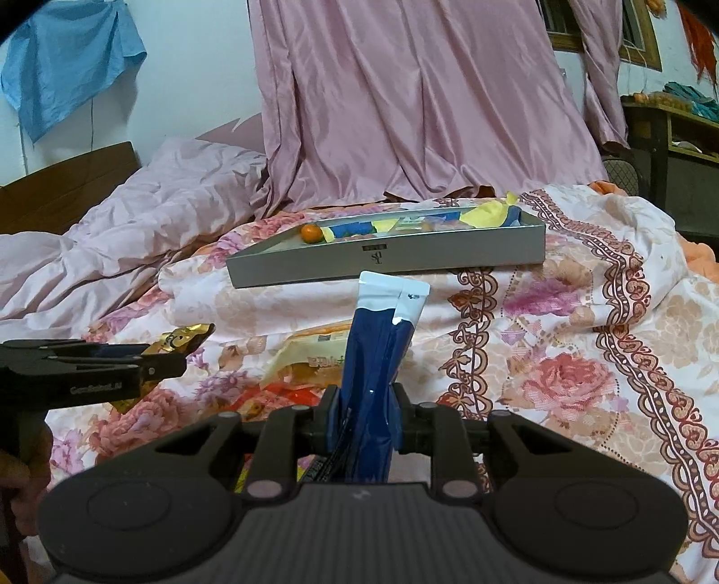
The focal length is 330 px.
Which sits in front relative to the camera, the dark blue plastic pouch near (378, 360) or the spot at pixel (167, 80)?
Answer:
The dark blue plastic pouch near (378, 360) is closer.
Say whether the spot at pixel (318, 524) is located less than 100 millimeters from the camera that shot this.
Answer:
Yes.
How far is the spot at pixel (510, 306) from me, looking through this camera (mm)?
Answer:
About 321 millimeters.
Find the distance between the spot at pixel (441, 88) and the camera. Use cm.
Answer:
82.7 centimeters from the camera.
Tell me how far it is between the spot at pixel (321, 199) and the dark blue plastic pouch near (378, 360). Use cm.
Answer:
Estimated: 95.9 centimeters.
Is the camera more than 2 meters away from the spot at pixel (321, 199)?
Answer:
No.
